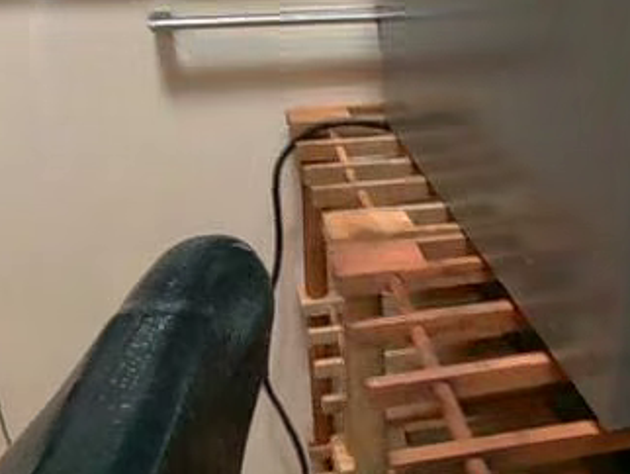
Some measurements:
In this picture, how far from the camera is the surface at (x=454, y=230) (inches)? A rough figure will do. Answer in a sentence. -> I'd estimate 19 inches.
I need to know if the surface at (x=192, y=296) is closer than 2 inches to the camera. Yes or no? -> No
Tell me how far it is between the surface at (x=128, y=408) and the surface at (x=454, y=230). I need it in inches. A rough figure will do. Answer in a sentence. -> It comes to 17 inches.
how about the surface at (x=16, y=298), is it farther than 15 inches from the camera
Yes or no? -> Yes
